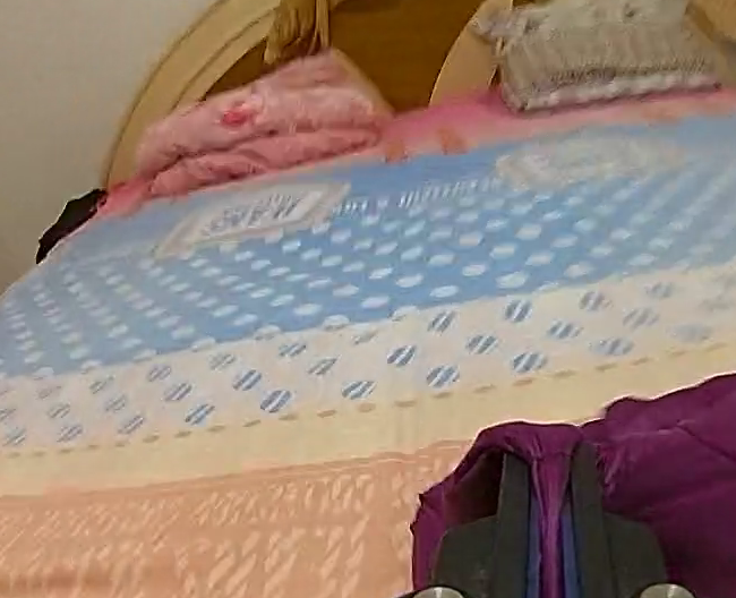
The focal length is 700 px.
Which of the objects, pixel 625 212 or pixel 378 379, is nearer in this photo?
pixel 378 379

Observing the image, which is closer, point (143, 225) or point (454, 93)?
point (143, 225)

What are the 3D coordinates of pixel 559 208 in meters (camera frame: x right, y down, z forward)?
(0.248, -0.118, 0.882)

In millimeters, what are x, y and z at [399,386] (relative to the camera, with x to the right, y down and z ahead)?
(24, 71, 565)

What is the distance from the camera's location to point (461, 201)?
989 mm

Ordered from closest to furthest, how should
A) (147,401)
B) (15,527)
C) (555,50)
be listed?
1. (15,527)
2. (147,401)
3. (555,50)

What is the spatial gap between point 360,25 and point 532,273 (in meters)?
1.304

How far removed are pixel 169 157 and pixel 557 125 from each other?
84.7cm

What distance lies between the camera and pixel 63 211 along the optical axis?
6.401 ft

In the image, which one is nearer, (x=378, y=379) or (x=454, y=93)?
(x=378, y=379)

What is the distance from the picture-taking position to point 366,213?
1.038 meters

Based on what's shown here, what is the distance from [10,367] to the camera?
77.0cm

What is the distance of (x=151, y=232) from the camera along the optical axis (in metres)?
1.214

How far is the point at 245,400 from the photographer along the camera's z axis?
597 mm

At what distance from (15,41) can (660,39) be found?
1.917 m

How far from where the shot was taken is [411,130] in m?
1.596

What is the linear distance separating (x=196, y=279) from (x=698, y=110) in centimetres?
105.7

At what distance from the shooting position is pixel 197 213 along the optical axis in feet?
4.140

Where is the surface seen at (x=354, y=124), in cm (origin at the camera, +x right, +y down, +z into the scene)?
(-3.7, -38.3, 151.8)

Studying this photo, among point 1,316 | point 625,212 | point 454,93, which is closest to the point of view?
point 625,212

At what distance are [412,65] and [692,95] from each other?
29.34 inches

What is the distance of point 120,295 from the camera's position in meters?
0.943

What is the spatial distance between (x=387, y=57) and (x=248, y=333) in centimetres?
130.6
